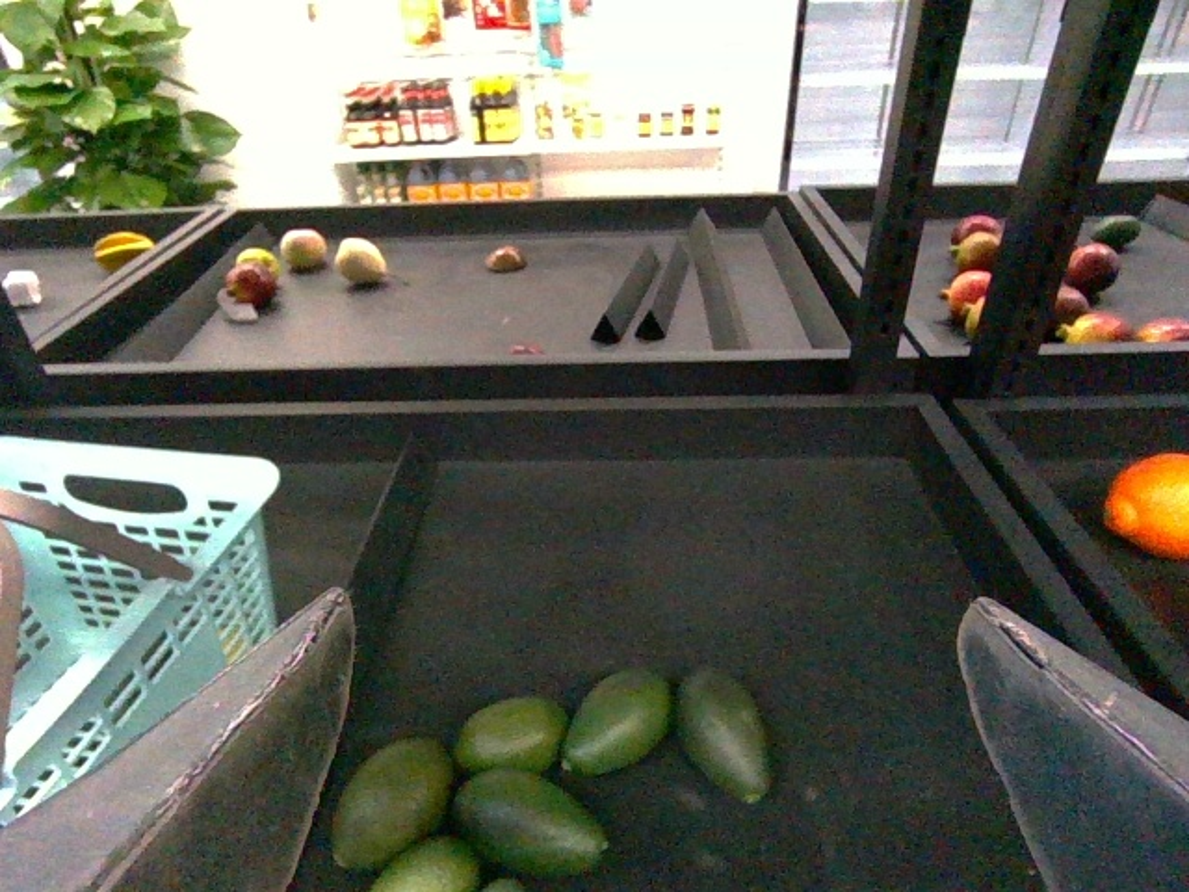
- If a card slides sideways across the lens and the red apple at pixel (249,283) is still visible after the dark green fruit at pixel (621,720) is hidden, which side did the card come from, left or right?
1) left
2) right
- 2)
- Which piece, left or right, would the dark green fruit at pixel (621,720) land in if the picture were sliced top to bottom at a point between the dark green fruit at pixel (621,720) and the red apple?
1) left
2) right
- 2)
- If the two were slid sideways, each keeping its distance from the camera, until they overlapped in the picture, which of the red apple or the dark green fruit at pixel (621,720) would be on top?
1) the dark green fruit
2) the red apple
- 1)
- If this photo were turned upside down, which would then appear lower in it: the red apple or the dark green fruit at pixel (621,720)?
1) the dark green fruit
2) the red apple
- 2)
